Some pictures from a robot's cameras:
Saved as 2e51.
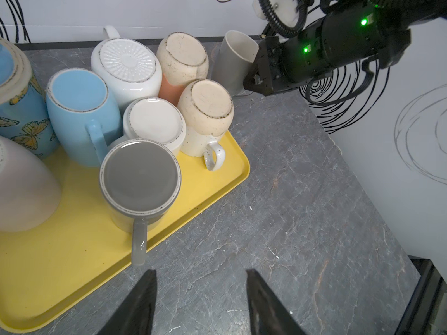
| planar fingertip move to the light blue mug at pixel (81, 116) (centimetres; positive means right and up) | [-12, +5] |
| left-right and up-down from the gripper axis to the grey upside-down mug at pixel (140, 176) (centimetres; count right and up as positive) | [-6, +0] |
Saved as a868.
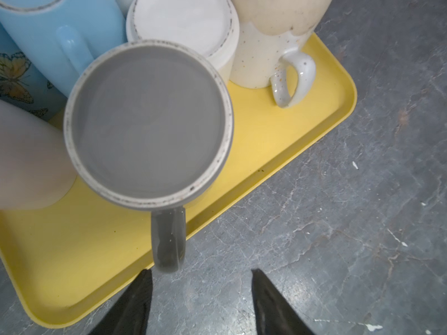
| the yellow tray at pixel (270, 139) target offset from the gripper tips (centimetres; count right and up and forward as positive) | [+8, +2, +14] |
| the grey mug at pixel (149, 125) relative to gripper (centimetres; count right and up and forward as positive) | [-2, +7, +2] |
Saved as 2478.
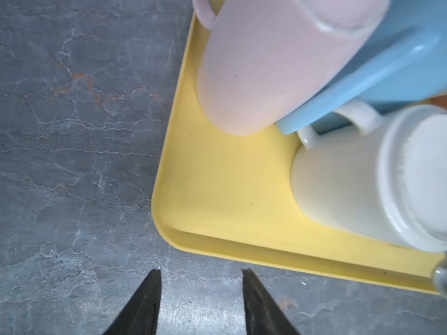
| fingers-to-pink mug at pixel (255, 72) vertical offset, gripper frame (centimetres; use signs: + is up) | +9 |
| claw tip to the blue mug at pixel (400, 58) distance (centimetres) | 15 |
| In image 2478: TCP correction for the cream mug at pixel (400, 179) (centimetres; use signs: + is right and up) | [+11, +4] |
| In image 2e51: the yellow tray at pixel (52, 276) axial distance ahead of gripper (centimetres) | 8 |
